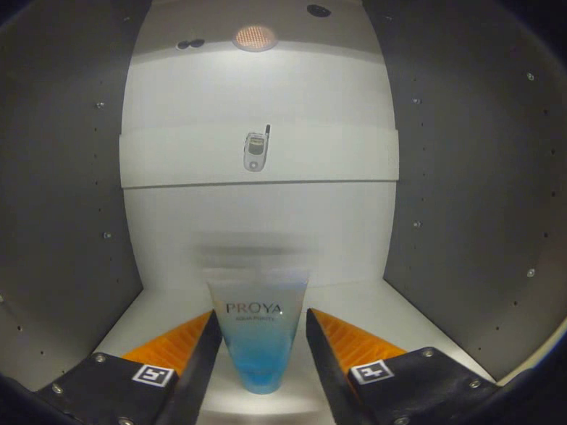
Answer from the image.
**The spot at x=159, y=102 and the spot at x=249, y=329: distance?
A) 5.5 in
B) 11.0 in
C) 22.3 in
D) 2.7 in**
B

**The spot at x=366, y=238 and the spot at x=321, y=240: distance?
A) 1.7 in
B) 2.4 in**
B

**The spot at x=128, y=310 and the spot at x=222, y=133: distance?
A) 36.5 in
B) 10.5 in
C) 68.2 in
D) 19.6 in**
B

